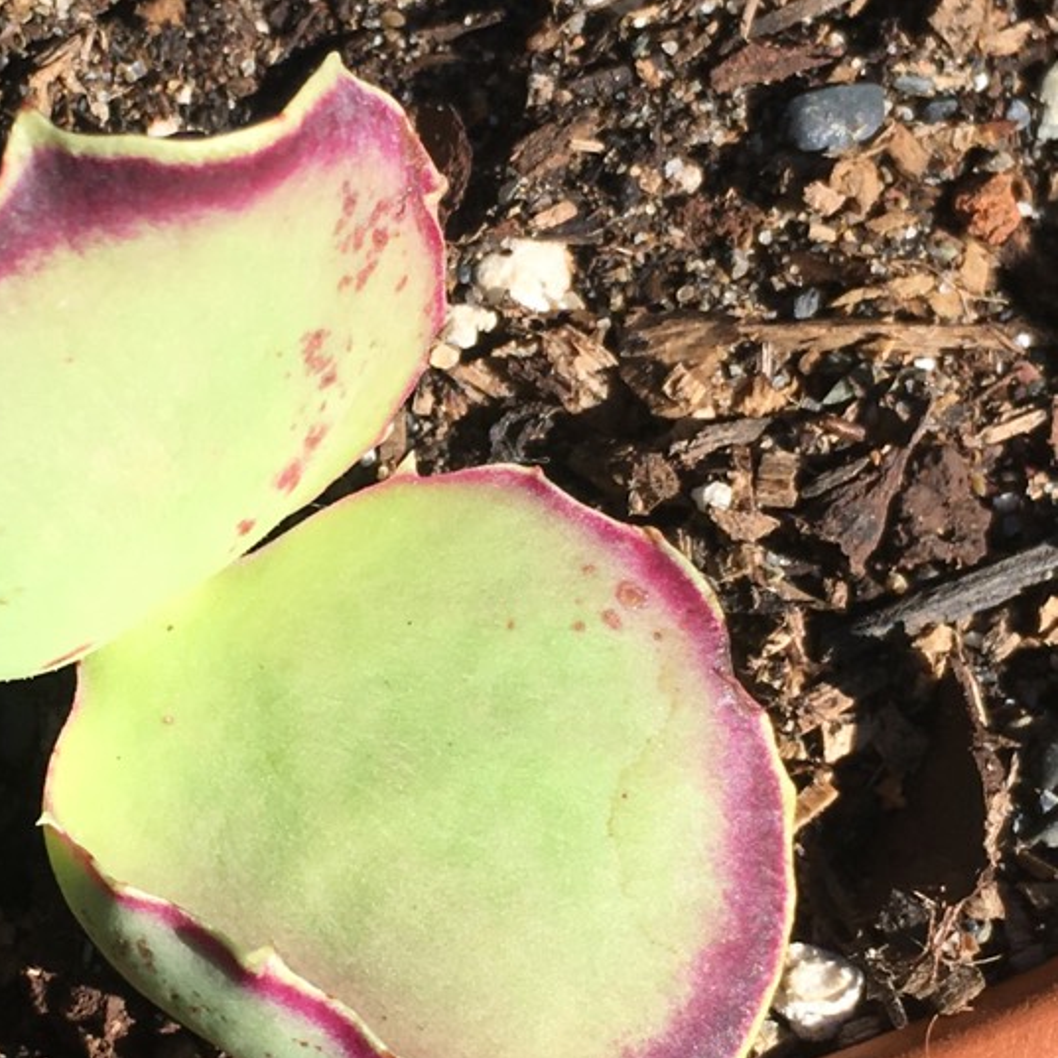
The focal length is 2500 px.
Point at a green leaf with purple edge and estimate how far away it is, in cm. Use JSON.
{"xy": [446, 822], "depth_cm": 15.2}
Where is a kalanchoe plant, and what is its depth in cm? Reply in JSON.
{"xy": [318, 692], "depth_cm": 15.5}
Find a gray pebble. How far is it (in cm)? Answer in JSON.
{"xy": [836, 117], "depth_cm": 17.9}
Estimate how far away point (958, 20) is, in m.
0.179
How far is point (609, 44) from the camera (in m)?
0.180
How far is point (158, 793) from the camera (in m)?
0.154
